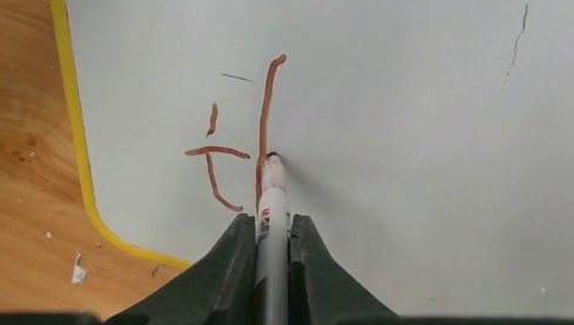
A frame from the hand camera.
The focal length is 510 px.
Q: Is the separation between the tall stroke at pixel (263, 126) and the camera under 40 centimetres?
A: Yep.
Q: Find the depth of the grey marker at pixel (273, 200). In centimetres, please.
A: 15.4 centimetres.
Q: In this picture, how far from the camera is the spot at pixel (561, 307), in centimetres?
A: 20.0 centimetres.
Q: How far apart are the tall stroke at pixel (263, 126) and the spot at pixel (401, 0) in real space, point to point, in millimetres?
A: 67 millimetres.
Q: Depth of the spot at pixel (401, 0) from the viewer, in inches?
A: 5.9 inches.
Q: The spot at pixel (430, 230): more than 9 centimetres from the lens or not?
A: Yep.
